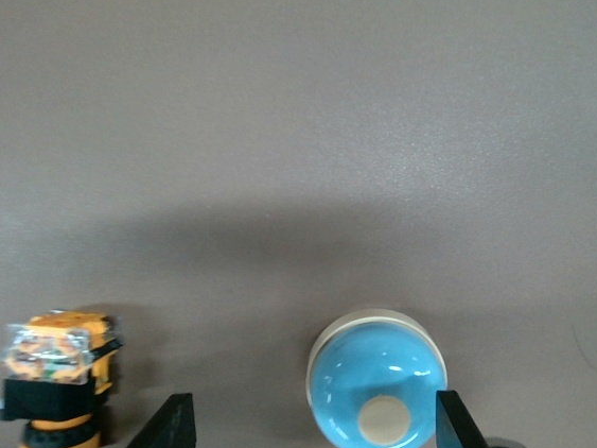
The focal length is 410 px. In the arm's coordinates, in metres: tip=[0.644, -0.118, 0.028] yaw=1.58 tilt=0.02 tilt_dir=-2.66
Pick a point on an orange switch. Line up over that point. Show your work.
Orange switch: at (59, 382)
Spot straight below the gripper: (315, 395)
Error right in the image: about -0.106 m
Error up in the image: about 0.005 m
Image right, in the arm's axes = (cos(yaw), sin(yaw)) = (cos(1.58), sin(1.58)) = (-0.009, 1.000)
Image up, in the arm's axes = (-sin(yaw), cos(yaw)) = (-1.000, -0.009)
Move = error right * image right + error up * image up = -0.106 * (-0.009, 1.000) + 0.005 * (-1.000, -0.009) = (-0.004, -0.106) m
Target = tip + move = (0.644, -0.118) + (-0.004, -0.106) = (0.640, -0.224) m
Length of the move = sqrt((-0.004)^2 + (-0.106)^2) = 0.106 m
Lined up before the move (within 0.02 m)? 0.106 >= 0.02, so no
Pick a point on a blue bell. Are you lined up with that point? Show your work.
Blue bell: at (378, 398)
Spot straight below the gripper: (315, 395)
Error right in the image: about 0.025 m
Error up in the image: about 0.002 m
Image right, in the arm's axes = (cos(yaw), sin(yaw)) = (cos(1.58), sin(1.58)) = (-0.009, 1.000)
Image up, in the arm's axes = (-sin(yaw), cos(yaw)) = (-1.000, -0.009)
Move = error right * image right + error up * image up = 0.025 * (-0.009, 1.000) + 0.002 * (-1.000, -0.009) = (-0.002, 0.025) m
Target = tip + move = (0.644, -0.118) + (-0.002, 0.025) = (0.642, -0.093) m
Length of the move = sqrt((-0.002)^2 + 0.025^2) = 0.025 m
Lined up (within 0.02 m)? 0.025 >= 0.02, so no
